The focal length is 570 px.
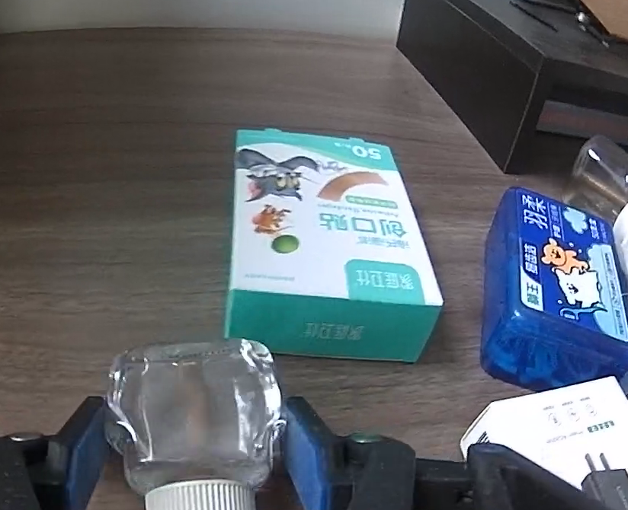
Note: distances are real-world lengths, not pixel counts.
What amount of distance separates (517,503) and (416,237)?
0.418 ft

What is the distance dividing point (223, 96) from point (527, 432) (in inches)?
10.28

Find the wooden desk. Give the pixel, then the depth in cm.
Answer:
[45,187], 24.1 cm

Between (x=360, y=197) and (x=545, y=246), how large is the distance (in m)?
0.078

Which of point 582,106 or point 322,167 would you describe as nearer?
point 322,167

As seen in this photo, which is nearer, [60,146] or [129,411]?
[129,411]

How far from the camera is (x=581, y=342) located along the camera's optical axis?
0.604 ft

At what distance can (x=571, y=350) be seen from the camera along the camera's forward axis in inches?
7.28

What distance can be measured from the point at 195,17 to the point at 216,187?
0.241 meters

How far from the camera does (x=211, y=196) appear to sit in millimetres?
255

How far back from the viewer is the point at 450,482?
3.76 inches

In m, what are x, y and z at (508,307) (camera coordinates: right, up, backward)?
(0.069, -0.017, -0.190)

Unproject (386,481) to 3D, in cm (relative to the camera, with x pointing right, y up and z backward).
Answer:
(1.3, -3.7, -8.8)

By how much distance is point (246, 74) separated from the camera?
1.193ft

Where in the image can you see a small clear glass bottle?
(193,415)

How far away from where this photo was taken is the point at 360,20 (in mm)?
462

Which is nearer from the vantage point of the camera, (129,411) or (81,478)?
(81,478)

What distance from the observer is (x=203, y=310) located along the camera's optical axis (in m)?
0.203

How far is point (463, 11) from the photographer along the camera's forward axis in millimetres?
344
